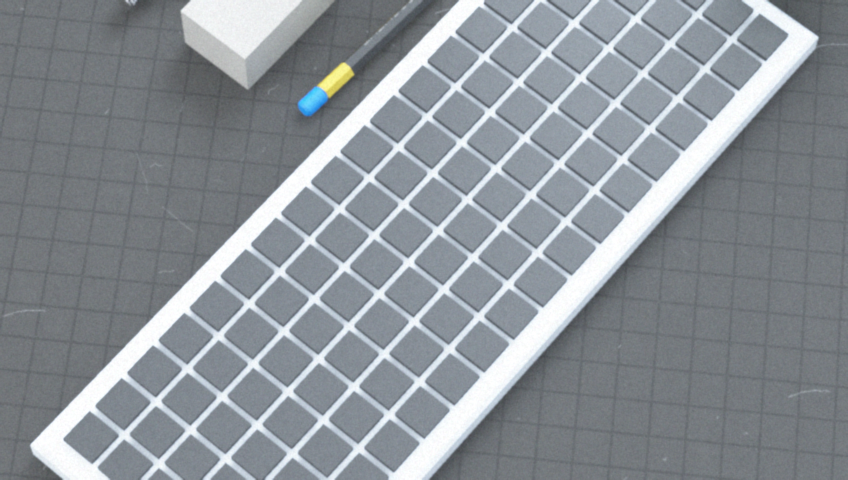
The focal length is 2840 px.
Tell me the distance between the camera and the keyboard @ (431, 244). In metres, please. 1.184 m
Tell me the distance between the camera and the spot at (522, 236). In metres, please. 1.187 m
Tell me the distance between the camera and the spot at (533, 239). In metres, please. 1.186 m
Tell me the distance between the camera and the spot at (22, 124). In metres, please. 1.226 m
